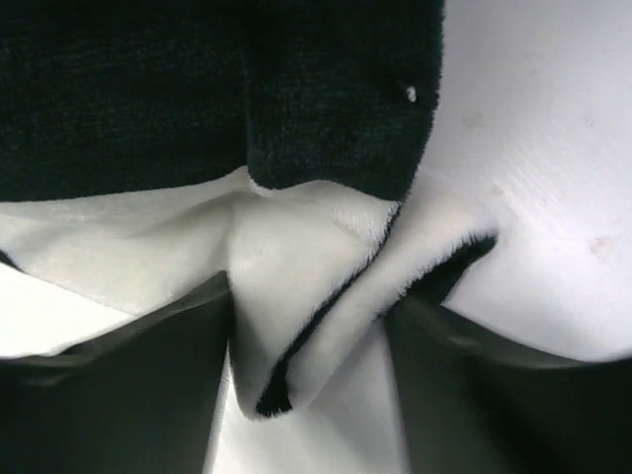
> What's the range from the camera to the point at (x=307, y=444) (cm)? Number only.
15.7
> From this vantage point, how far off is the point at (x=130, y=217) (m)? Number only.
0.128
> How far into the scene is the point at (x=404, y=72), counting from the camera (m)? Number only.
0.085
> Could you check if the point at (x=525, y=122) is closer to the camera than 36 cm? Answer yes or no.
Yes.
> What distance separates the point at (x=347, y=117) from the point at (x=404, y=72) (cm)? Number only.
1.6
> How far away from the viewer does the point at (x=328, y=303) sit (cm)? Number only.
12.0
